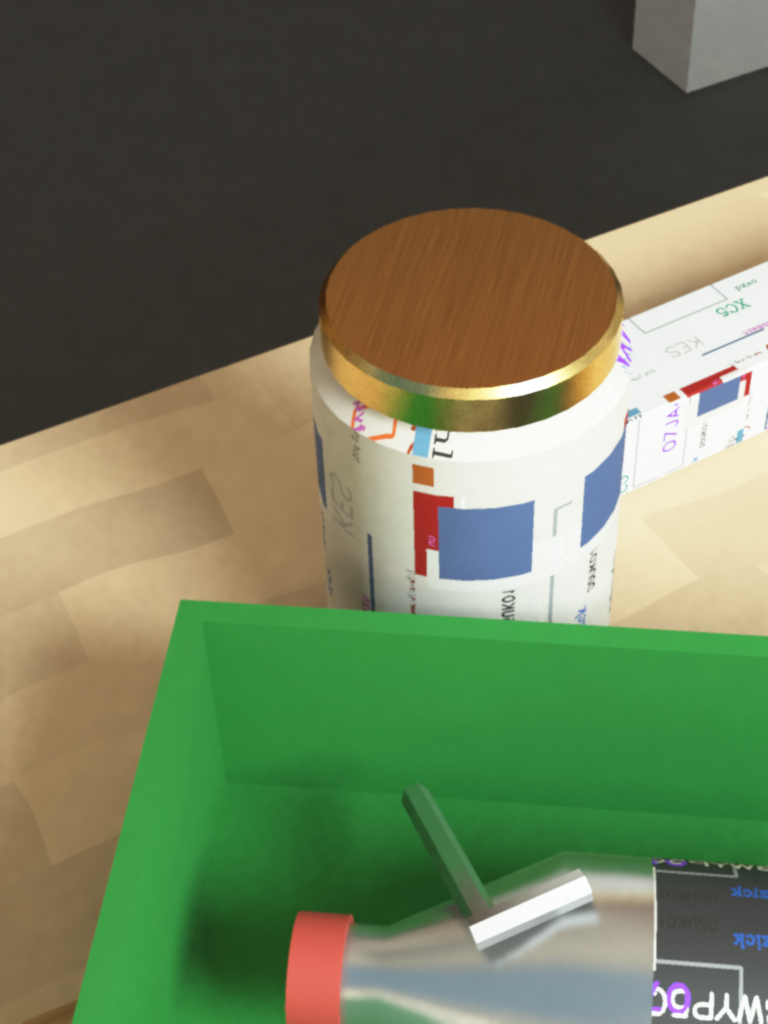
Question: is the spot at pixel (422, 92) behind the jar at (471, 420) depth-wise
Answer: yes

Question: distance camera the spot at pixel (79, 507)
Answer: About 63 cm.

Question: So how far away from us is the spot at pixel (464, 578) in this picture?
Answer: It's about 50 cm away.

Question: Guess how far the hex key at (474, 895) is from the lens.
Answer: Roughly 43 cm from the viewpoint.

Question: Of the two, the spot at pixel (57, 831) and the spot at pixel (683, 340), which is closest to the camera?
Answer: The spot at pixel (57, 831) is nearer.

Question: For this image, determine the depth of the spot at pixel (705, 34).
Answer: It's 222 cm away.

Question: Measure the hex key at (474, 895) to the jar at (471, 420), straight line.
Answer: Best guess: 12 cm.

